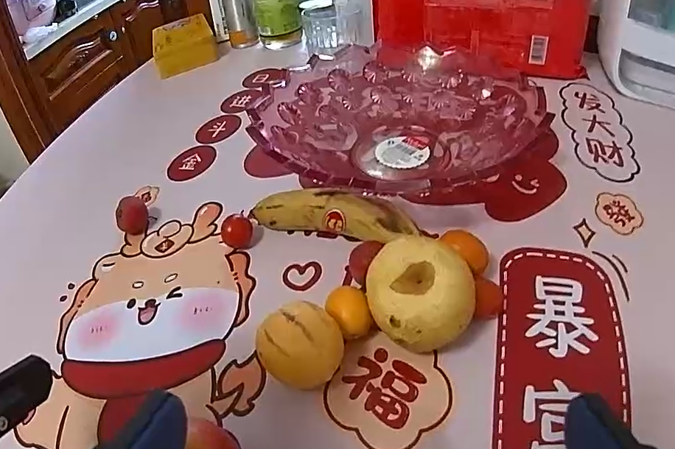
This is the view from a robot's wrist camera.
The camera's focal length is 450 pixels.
What's the depth to the yellow box, in meters? Answer in JSON. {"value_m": 0.609}
Determine the physical width of the yellow melon-like fruit at (298, 341). Measure in meters. Answer in JSON. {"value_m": 0.052}
Distance of the yellow melon-like fruit at (298, 341) relative to the yellow box at (183, 45), in meters? Answer in JSON. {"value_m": 0.595}
